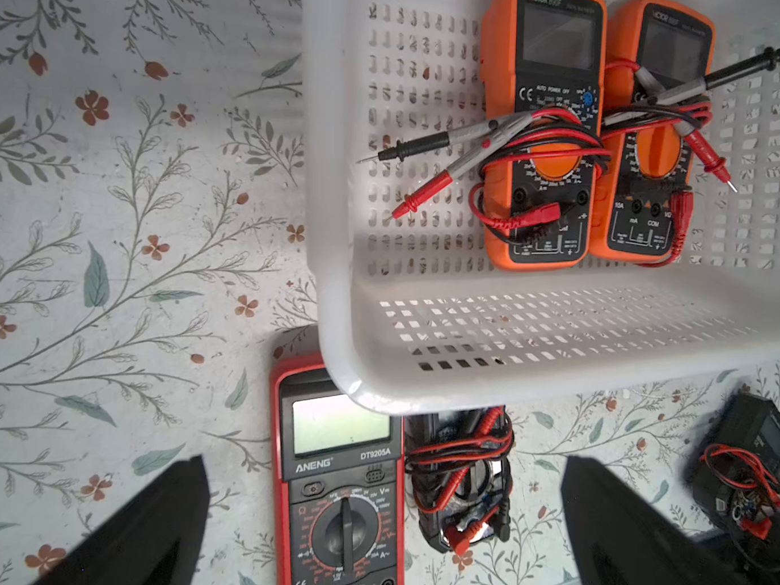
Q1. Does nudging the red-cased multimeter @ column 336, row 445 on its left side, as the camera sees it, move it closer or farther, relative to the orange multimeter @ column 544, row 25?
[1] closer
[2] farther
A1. [1] closer

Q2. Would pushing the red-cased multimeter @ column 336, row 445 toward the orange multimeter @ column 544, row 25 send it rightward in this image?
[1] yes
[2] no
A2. [1] yes

